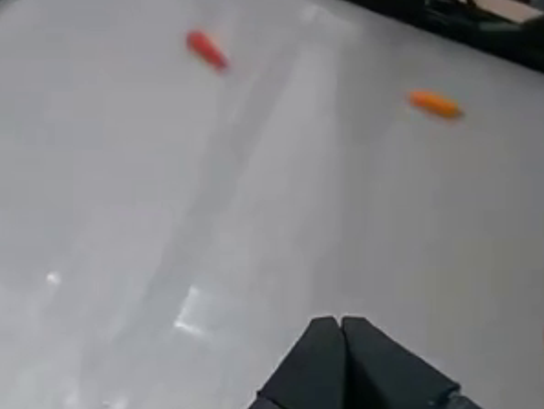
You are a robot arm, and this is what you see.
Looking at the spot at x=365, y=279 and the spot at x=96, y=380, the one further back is the spot at x=365, y=279.
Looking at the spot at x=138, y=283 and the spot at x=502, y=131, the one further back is the spot at x=502, y=131.
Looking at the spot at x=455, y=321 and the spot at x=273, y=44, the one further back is the spot at x=273, y=44.
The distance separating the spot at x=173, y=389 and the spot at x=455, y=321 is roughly 0.211 m.
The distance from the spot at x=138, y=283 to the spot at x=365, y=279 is 0.163 m.
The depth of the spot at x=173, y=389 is 0.345 m.
